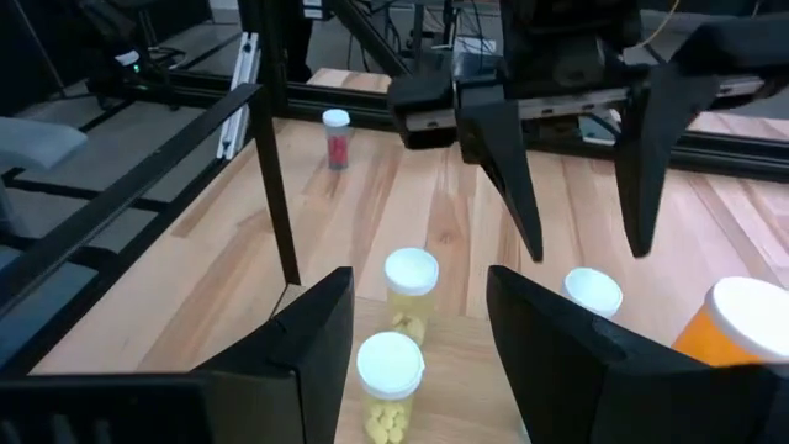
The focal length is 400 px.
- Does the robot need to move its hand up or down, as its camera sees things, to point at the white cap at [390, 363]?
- down
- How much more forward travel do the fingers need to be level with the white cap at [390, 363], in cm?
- about 3.1 centimeters
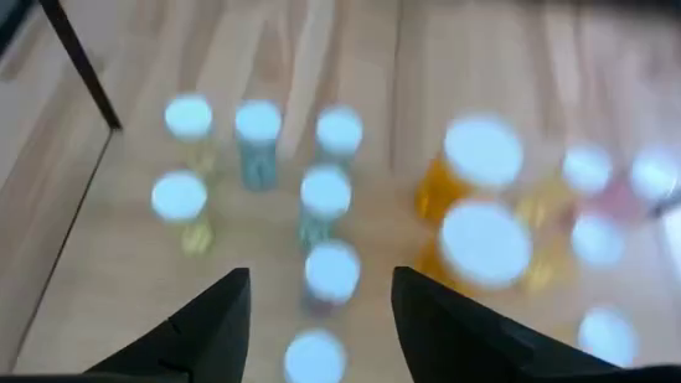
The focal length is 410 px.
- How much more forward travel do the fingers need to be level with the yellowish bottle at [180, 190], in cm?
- about 10.4 centimeters
